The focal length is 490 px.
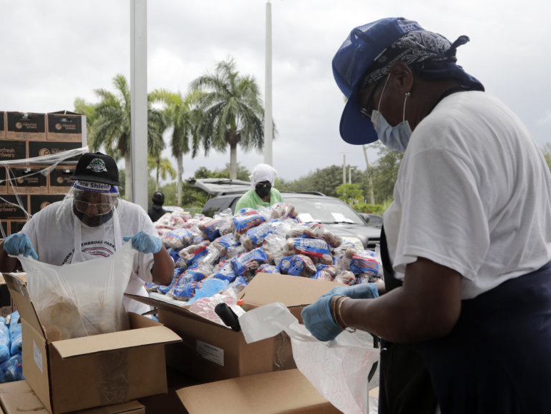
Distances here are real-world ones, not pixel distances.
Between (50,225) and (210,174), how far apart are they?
39993 mm

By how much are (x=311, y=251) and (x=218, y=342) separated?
3.40m

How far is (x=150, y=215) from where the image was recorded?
932 cm

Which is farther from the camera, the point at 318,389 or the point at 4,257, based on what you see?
the point at 4,257

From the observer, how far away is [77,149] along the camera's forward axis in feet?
20.8

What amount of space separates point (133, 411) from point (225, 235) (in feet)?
15.2

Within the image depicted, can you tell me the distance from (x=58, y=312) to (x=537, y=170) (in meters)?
1.78

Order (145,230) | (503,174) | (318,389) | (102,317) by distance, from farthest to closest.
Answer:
(145,230) > (102,317) > (318,389) > (503,174)

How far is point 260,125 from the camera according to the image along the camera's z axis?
35.5 m

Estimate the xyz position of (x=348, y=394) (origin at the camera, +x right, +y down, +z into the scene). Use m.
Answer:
(0.25, 0.63, 1.66)

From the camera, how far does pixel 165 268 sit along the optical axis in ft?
9.71

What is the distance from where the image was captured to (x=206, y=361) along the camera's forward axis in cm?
207

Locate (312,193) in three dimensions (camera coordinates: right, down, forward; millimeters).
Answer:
(678, -256, 9041)

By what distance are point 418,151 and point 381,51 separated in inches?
16.8

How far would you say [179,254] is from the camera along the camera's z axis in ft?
21.0

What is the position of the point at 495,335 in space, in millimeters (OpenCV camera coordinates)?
(492, 287, 1120)

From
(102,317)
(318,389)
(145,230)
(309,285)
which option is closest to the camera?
(318,389)

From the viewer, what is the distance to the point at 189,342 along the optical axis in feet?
7.10

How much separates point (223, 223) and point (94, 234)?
373 cm

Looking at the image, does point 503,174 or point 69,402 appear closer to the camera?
point 503,174

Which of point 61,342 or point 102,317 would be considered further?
point 102,317

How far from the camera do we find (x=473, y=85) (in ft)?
4.41

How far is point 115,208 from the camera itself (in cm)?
286
